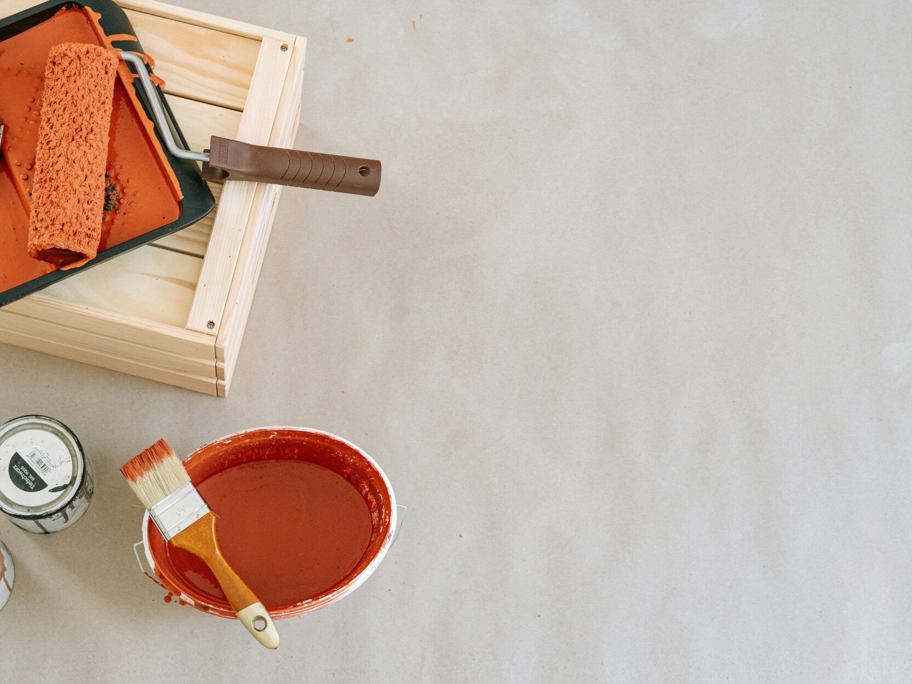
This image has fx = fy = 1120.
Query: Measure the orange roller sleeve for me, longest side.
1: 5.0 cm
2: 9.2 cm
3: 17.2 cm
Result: 3
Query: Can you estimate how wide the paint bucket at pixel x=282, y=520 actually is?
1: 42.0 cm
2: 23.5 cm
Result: 2
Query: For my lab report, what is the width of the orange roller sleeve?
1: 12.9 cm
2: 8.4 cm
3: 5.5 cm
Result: 3
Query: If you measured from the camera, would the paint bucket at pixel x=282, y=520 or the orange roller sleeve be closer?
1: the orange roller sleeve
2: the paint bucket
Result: 1
